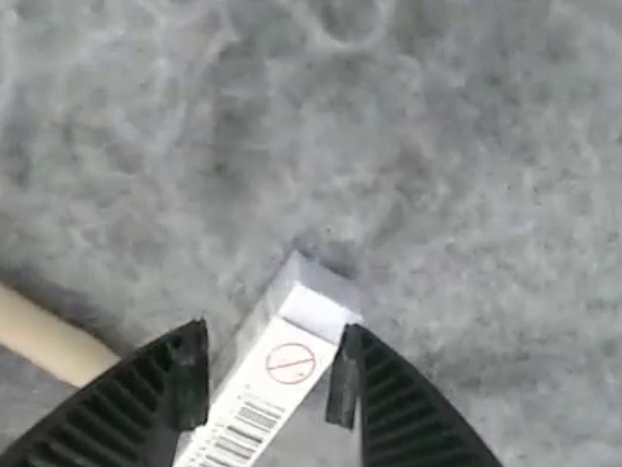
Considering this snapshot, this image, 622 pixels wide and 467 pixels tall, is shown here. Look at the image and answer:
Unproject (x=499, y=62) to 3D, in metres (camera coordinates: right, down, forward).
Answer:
(0.039, -0.036, 0.145)

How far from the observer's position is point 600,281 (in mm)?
161

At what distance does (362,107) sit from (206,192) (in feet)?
0.131

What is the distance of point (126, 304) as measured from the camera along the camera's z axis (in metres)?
0.164

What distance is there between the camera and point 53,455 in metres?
0.094

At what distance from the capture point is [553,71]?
0.145 metres

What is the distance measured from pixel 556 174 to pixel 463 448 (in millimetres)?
75

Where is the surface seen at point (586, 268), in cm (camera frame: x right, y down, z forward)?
(6.3, 0.8, 16.0)

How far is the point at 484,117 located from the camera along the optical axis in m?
0.149

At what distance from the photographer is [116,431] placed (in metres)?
0.102

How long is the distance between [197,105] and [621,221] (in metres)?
0.097

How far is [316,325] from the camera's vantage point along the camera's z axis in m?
0.152

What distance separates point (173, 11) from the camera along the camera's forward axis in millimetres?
142

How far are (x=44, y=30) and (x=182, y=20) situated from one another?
3.1 cm

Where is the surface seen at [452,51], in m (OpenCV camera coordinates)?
(0.029, -0.038, 0.144)

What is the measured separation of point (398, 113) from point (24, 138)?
0.085m

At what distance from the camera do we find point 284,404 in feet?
0.526
